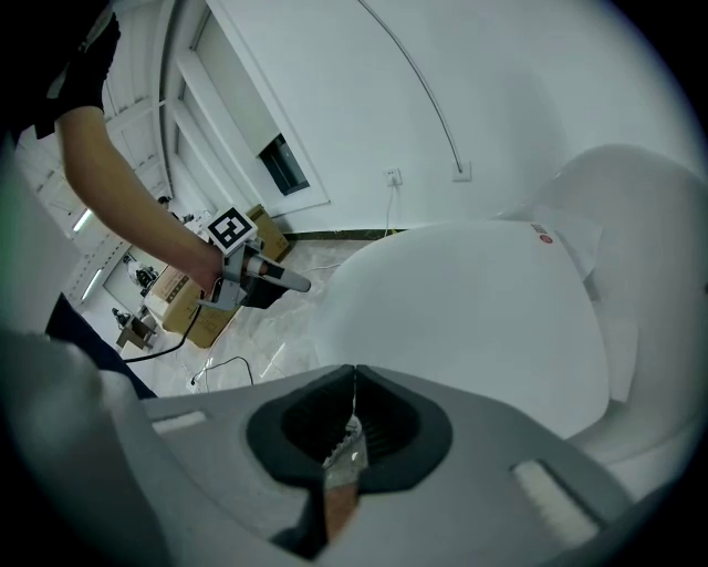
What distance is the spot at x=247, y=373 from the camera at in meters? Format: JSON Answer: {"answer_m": 0.816}
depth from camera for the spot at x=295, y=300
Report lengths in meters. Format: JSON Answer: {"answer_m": 1.083}
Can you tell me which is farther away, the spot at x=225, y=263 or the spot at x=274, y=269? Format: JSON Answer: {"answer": "spot at x=274, y=269"}
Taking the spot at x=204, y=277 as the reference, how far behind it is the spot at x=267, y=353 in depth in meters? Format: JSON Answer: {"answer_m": 0.666}
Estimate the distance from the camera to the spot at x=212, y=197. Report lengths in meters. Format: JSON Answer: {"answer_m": 2.558}
